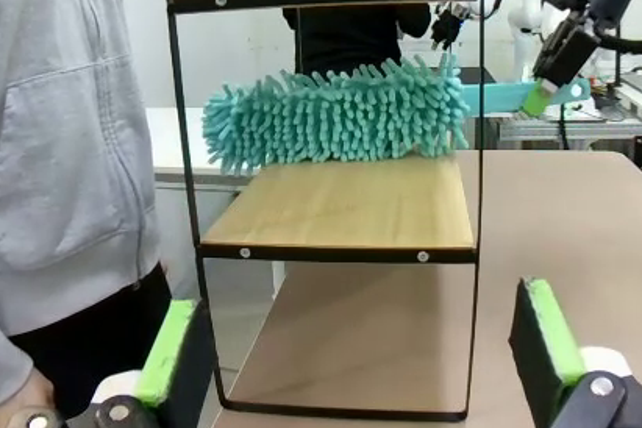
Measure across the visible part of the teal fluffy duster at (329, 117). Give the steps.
Actual span ~ 28.3 cm
Edges: (205, 130), (466, 103)
Span in pixels = sqrt((466 - 205)**2 + (130 - 103)**2) = 262 px
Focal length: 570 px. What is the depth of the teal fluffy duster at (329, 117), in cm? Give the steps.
Distance = focal length * actual span / span in pixels = 570 * 28.3 / 262 = 61.6 cm
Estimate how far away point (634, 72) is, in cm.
248.3
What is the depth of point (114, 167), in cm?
61.0
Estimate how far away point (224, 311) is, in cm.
206.3
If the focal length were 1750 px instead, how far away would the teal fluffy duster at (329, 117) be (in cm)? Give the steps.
Distance = focal length * actual span / span in pixels = 1750 * 28.3 / 262 = 189.0 cm
